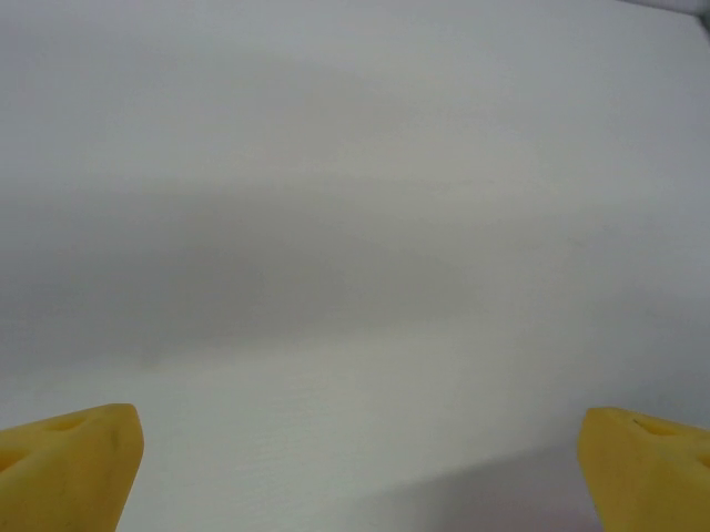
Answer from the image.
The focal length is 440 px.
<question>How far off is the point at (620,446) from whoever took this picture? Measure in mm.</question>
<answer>Looks like 79 mm.</answer>
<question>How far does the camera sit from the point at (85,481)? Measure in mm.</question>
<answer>It's roughly 77 mm from the lens.</answer>
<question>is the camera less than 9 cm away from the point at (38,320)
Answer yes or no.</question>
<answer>No</answer>
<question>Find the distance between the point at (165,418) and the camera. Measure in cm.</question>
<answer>Looks like 23 cm.</answer>
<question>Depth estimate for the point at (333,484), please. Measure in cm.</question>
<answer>It's about 24 cm away.</answer>
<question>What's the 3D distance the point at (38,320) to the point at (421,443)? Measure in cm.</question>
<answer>approx 22 cm</answer>
